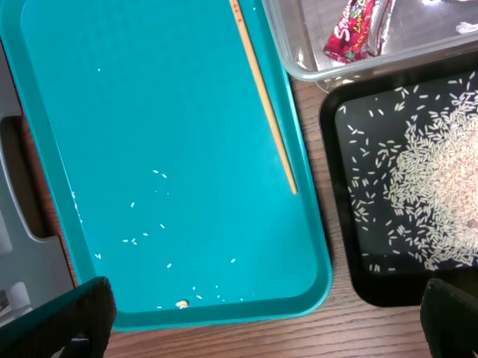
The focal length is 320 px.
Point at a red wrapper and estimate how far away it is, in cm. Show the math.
Location: (350, 48)
Opposite edges: (342, 19), (383, 40)
Size in pixels = √((383 − 342)² + (40 − 19)²) = 46 px
Real size ≈ 3.8 cm
Distance = focal length × real size ÷ size in pixels = 320 × 3.8 ÷ 46 = 26.4 cm
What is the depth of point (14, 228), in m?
0.359
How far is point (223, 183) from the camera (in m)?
0.328
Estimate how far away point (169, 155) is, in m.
0.340
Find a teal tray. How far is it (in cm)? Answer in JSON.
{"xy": [139, 95], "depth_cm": 33.9}
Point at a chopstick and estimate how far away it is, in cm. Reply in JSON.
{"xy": [252, 59], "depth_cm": 29.9}
